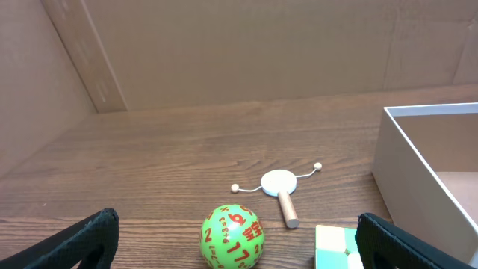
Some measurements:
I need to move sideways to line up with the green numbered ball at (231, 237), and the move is 6 mm left.
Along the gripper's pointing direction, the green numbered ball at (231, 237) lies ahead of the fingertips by 84 mm.
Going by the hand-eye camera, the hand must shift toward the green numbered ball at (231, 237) down.
